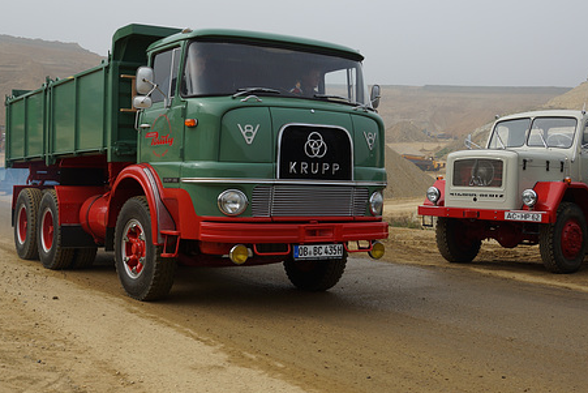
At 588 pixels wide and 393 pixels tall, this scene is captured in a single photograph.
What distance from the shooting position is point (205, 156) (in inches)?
262

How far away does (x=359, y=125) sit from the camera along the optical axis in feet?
24.2

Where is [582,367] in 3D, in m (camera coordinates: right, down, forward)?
(2.22, 1.31, 5.52)

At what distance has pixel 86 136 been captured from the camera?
9077mm

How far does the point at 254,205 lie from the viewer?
6.68m

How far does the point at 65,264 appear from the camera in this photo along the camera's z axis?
10044mm

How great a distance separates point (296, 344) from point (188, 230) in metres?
1.64

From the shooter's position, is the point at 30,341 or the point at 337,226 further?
the point at 337,226

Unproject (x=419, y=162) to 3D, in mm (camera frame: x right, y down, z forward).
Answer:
(8306, -2276, 46359)

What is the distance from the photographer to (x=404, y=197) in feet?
106

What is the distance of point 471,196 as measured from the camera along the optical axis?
11.6 m

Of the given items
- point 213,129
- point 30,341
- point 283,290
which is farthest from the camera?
point 283,290

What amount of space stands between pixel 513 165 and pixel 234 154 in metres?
5.99

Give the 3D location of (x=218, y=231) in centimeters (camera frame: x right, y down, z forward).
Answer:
(-72, 33, 652)

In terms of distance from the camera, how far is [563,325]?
7061 millimetres

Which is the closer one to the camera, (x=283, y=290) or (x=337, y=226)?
(x=337, y=226)

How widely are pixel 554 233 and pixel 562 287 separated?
4.81ft

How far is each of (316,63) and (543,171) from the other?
17.7 feet

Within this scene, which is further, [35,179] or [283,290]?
[35,179]

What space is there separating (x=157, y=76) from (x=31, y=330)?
10.3ft

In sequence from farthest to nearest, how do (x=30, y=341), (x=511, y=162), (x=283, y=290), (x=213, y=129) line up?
(x=511, y=162), (x=283, y=290), (x=213, y=129), (x=30, y=341)

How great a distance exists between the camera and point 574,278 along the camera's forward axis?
1068 centimetres

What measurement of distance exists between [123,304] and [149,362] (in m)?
2.26
